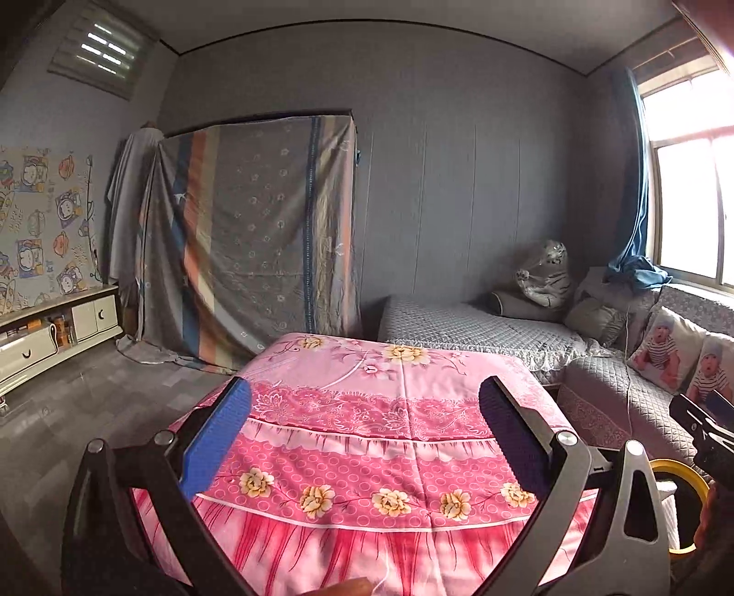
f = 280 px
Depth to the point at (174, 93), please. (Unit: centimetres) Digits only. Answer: 179.2
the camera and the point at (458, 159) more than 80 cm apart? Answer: yes
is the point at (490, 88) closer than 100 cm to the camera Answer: no
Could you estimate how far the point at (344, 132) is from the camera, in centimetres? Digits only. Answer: 142.0
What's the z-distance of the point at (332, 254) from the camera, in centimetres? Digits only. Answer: 156.3
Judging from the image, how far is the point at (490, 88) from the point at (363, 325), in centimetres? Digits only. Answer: 225.2
